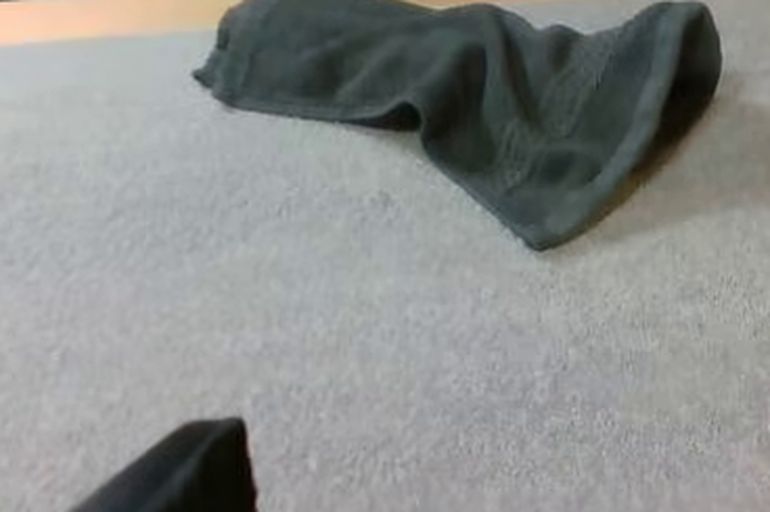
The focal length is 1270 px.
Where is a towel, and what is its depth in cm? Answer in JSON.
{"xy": [540, 118], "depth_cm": 59.3}
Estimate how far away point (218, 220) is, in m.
0.594
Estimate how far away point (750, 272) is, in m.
0.525
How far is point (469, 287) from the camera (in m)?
0.533
